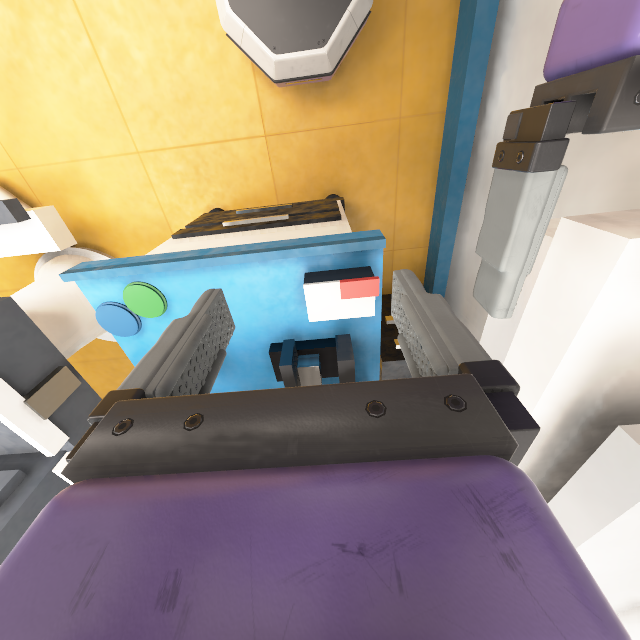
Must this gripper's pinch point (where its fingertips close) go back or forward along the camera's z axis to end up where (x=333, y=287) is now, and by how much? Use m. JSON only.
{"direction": "forward", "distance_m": 0.437}

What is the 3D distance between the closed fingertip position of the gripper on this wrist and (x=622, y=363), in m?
0.247

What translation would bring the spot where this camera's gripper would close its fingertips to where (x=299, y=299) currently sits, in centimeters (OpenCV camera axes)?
(-4.7, -4.2, 53.2)

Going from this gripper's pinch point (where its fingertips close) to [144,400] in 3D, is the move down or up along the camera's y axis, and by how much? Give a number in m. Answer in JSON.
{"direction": "down", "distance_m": 0.033}

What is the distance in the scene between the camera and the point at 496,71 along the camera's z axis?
3.126 ft

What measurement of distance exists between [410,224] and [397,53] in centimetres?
67.9

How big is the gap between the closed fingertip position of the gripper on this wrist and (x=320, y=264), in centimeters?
49.3

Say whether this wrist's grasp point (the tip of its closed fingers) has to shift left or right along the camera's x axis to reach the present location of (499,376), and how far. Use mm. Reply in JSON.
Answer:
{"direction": "right", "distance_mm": 57}

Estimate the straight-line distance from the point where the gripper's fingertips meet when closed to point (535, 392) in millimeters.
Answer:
221

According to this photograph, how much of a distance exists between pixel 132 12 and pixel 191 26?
21.0 cm

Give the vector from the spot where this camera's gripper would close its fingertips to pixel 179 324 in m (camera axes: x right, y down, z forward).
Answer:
(-0.057, 0.013, -0.035)

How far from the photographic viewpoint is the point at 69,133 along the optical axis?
1.171 meters

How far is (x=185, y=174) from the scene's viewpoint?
126.6 centimetres

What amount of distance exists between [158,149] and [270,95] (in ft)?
1.862

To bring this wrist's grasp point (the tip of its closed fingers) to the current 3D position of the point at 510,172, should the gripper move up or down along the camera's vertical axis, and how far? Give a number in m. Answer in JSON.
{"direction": "up", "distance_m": 0.056}

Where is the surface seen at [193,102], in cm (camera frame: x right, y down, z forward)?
(-53.7, -92.3, 111.4)

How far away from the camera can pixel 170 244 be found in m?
0.909

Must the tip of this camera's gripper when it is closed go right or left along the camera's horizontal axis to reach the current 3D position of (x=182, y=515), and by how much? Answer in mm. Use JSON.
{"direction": "left", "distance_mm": 18}

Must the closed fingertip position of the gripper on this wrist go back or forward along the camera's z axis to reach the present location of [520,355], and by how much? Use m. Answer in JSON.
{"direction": "forward", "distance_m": 0.090}

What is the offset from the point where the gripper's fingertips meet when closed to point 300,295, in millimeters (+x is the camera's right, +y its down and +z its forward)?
(-44, -52, 525)
